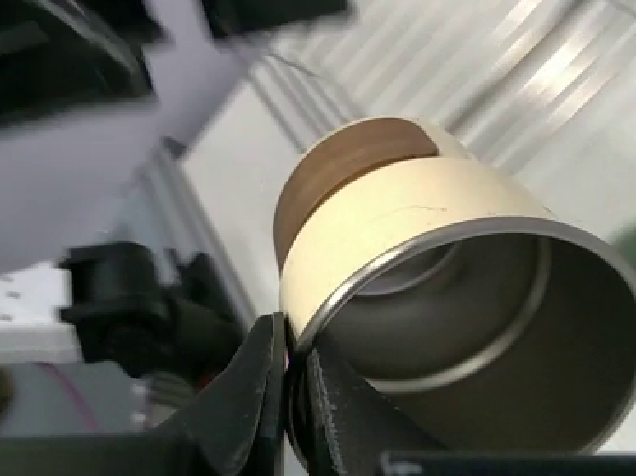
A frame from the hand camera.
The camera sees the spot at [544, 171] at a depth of 42.6 cm.
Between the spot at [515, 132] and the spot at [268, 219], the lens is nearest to the spot at [515, 132].
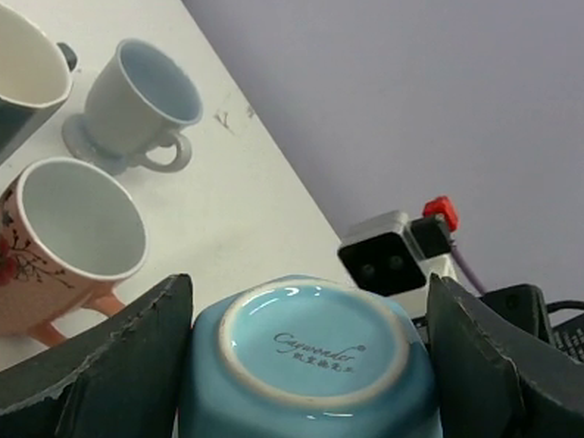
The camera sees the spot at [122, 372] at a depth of 10.8 cm.
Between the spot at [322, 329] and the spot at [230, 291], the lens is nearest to the spot at [322, 329].
